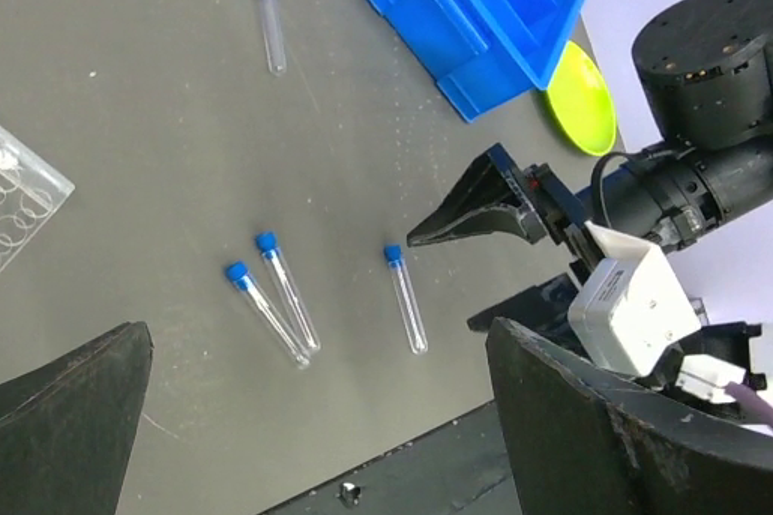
If the image gets a direction arrow showing which way the gripper must move to reach the blue-capped test tube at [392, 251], does it point left or right?
right
As the camera sees it, are both 'the gripper isn't left of the blue-capped test tube' and 'the blue-capped test tube isn't right of the gripper' true?
no
